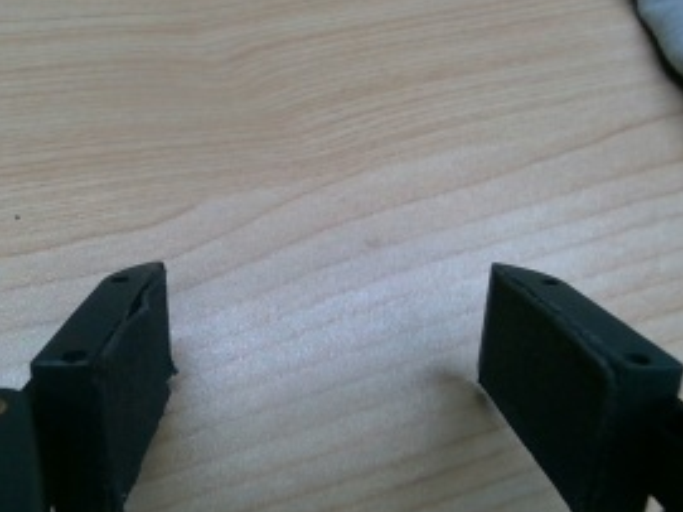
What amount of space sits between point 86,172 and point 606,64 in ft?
0.491

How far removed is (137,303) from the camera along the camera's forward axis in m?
0.076

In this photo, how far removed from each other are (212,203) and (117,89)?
1.82 inches

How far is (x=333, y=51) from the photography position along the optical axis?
0.160 m

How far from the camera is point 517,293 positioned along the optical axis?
0.280ft

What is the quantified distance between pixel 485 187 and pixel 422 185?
16 mm

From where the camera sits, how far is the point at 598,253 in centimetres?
13.3

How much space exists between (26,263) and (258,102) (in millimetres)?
71

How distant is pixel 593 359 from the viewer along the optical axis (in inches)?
2.74

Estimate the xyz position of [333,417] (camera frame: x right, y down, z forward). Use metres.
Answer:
(-0.002, 0.030, 0.103)

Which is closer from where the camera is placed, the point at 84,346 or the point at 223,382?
the point at 84,346

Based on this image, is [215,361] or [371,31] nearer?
[215,361]

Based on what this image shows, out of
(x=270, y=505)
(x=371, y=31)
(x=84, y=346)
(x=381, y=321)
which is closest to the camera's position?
(x=84, y=346)

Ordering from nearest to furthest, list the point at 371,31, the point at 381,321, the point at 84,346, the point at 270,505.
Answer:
the point at 84,346 → the point at 270,505 → the point at 381,321 → the point at 371,31

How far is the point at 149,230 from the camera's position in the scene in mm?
119

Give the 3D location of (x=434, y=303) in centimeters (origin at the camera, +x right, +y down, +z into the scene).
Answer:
(1.9, 1.0, 12.0)

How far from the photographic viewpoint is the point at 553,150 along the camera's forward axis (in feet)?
0.491

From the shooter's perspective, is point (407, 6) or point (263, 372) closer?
point (263, 372)

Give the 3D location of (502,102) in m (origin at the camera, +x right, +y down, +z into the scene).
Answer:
(0.043, -0.042, 0.157)

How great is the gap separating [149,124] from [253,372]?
72mm

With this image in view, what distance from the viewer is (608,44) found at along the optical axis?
0.178 metres

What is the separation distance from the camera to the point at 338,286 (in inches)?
4.66

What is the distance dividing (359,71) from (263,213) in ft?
0.184
